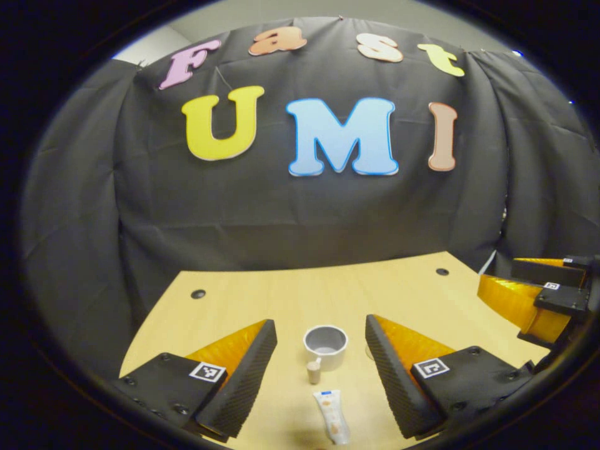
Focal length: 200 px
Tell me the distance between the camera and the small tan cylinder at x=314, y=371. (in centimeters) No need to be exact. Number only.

25

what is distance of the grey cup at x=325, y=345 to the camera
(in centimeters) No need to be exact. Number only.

37

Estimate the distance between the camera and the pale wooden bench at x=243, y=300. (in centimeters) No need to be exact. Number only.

58

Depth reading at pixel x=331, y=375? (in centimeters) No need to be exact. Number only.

30

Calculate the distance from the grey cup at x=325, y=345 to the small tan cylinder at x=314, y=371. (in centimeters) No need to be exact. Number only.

12

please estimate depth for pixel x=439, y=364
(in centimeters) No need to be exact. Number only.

5

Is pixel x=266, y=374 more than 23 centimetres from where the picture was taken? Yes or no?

Yes

